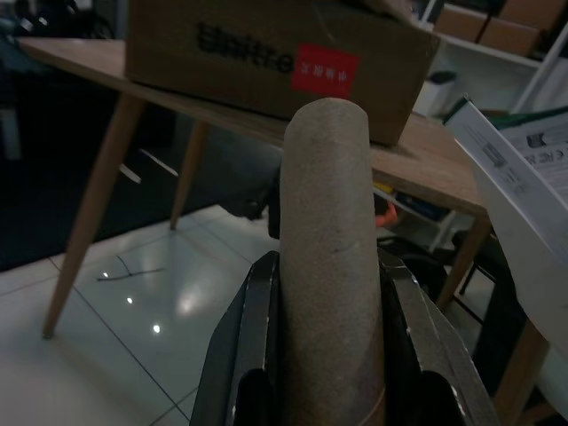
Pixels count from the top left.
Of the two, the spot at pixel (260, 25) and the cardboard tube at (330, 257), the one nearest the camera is the cardboard tube at (330, 257).
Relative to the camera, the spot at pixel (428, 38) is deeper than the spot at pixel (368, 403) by 495 mm.
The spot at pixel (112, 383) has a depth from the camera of 797 mm.
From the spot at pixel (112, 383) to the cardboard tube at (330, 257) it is 905 mm.
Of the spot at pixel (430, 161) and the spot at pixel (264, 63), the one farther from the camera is the spot at pixel (430, 161).
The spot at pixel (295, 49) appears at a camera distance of 554 mm.
